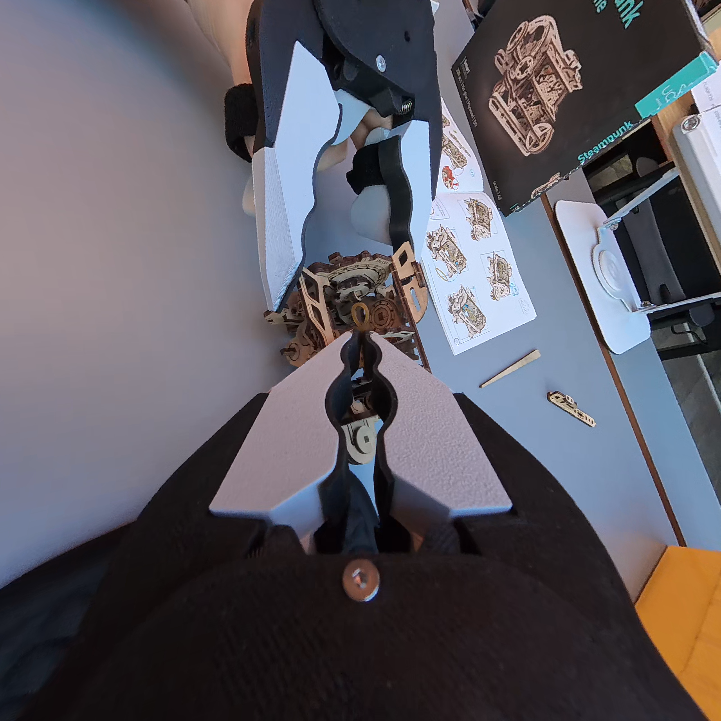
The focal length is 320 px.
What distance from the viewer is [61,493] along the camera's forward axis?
0.137 metres

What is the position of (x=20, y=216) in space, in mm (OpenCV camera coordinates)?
(-158, -67, 151)

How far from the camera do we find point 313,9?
0.121 metres

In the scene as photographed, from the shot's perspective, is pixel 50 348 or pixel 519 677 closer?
pixel 519 677

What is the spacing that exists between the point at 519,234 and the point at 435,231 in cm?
14.8

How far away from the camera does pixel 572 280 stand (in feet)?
1.337

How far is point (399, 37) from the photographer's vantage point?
143mm

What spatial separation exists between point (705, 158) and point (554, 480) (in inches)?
16.79

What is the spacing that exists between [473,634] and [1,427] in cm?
18.6

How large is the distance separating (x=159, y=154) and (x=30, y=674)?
0.241 metres

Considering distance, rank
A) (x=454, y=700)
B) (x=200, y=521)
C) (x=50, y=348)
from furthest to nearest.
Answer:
(x=50, y=348) → (x=200, y=521) → (x=454, y=700)

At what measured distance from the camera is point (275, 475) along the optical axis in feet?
0.235

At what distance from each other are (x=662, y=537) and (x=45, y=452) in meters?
0.572

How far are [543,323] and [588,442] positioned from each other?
140 mm

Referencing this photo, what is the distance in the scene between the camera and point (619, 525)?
33.2 cm

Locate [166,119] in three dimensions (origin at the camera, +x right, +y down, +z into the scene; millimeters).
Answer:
(-118, -148, 195)

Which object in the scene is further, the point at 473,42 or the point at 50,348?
the point at 473,42

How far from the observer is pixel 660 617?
0.938 ft

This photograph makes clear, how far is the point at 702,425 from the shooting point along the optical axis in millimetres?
2590

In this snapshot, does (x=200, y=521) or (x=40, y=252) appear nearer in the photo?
(x=200, y=521)

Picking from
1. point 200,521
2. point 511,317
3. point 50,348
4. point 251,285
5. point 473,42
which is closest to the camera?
point 200,521

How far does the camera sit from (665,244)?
104.4cm

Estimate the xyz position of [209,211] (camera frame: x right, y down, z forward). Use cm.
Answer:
(-9.2, -9.1, 19.5)
